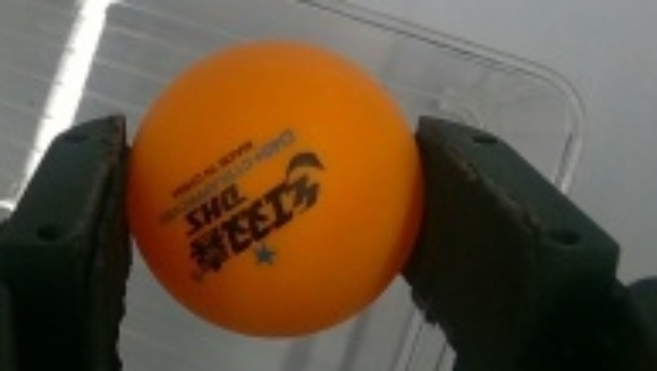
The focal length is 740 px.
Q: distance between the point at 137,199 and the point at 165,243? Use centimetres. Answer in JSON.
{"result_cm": 0.7}
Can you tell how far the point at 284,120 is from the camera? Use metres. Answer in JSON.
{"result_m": 0.080}
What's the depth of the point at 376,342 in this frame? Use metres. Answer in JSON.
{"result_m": 0.220}
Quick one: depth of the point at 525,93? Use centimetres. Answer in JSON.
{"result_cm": 21.6}
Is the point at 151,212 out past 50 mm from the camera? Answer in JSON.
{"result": true}
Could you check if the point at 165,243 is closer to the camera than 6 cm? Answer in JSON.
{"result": false}
